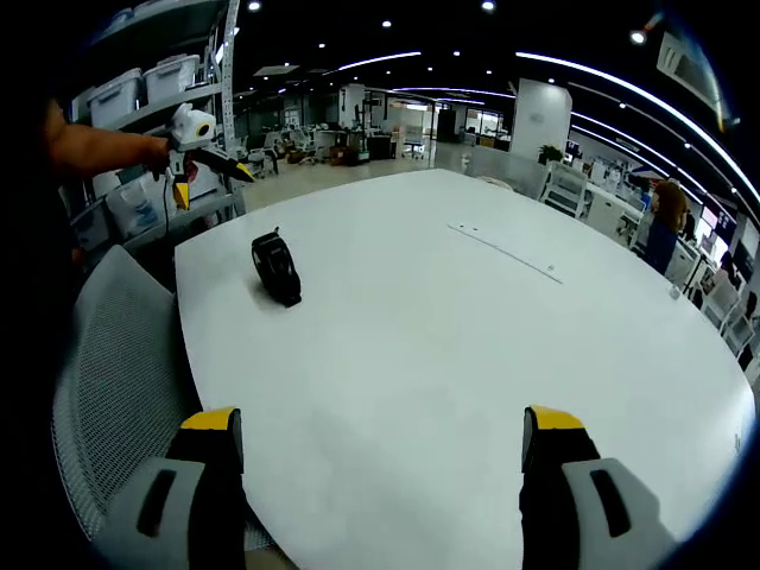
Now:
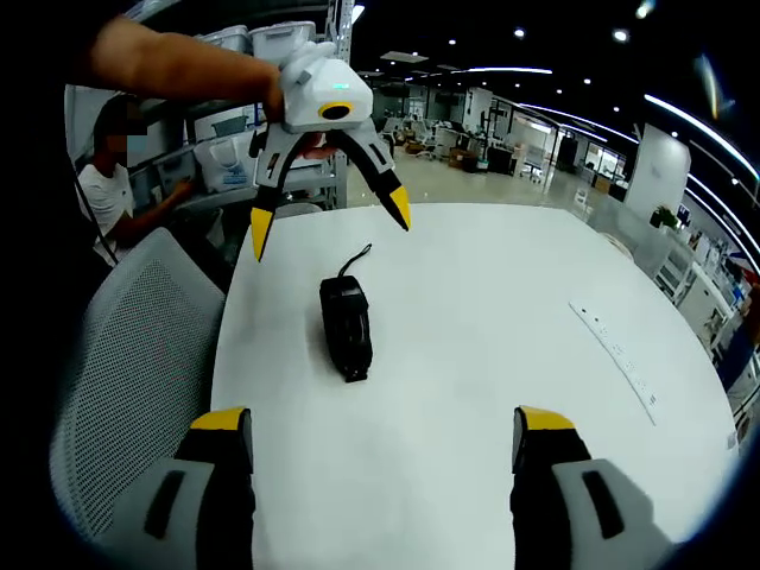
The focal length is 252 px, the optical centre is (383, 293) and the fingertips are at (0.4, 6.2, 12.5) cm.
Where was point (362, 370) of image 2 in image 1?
[297, 295]
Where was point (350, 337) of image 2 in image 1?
[281, 268]
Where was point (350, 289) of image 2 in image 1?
[272, 238]
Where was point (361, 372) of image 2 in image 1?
[296, 297]
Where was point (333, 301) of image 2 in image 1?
[262, 246]
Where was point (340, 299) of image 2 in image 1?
[266, 244]
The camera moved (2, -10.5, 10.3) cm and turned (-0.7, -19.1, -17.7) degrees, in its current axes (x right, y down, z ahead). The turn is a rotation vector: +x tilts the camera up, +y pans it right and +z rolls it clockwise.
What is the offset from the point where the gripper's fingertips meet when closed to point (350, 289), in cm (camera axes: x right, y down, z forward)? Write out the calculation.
In image 1: (272, 238)
Lens distortion: too large to triangulate
Estimated depth ≈ 24.6 cm
Right of the camera = (x - centre x) * depth / focal length = (350 - 383) * 24.6 / 252 = -3.2 cm
Down from the camera = (y - centre y) * depth / focal length = (289 - 293) * 24.6 / 252 = -0.4 cm
Offset = (right, down, depth) - fingertips = (-3.2, -0.4, 24.6) - (0.4, 6.2, 12.5) = (-3.6, -6.6, 12.1) cm
If I closed now, would that point be between the fingertips? no
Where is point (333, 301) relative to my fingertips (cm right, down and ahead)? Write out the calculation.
In image 1: (262, 246)
Lens distortion: too large to triangulate
Estimated depth ≈ 23.7 cm
Right of the camera = (x - centre x) * depth / focal length = (333 - 383) * 23.7 / 252 = -4.7 cm
Down from the camera = (y - centre y) * depth / focal length = (301 - 293) * 23.7 / 252 = 0.8 cm
Offset = (right, down, depth) - fingertips = (-4.7, 0.8, 23.7) - (0.4, 6.2, 12.5) = (-5.1, -5.4, 11.2) cm
If I closed now, would that point be between the fingertips? no
